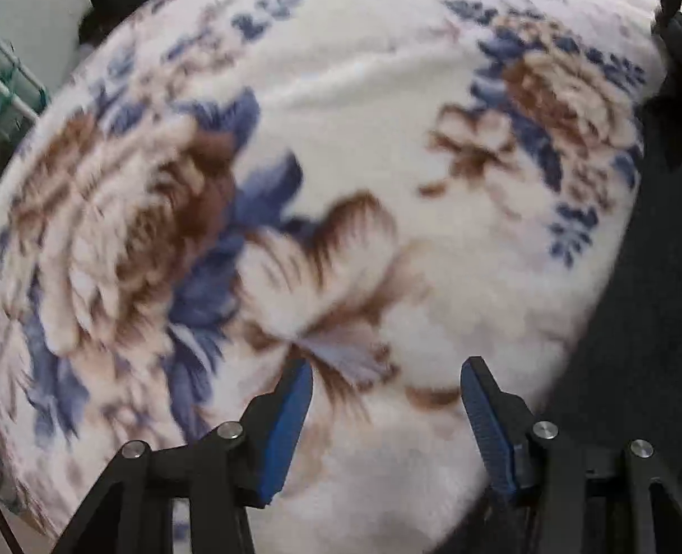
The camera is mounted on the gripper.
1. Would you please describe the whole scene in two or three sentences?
A pale fabric printed with large brown and beige flowers and blue leaves fills most of the view. A dark surface is visible along the right side, and part of a green and white object shows at the upper left edge. Two black gripper fingers with blue inner pads reach in from the bottom.
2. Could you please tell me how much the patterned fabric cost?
Sorry, the photo can't tell me that.
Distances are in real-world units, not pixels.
3. How far is the spot at pixel <591, 164> away from the spot at pixel <177, 237>? Roughly is fine.
about 260 mm
4. For this image, determine the depth of the spot at pixel <493, 49>. Roughly is fine.
about 183 mm
5. What distance separates the floral blanket near <360, 128> from the spot at pixel <568, 363>? Roughly is fine.
about 175 mm
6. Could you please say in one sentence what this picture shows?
The picture shows a soft, cream-coloured fabric with brown and blue flowers, seen from above a gripper's two open jaws.
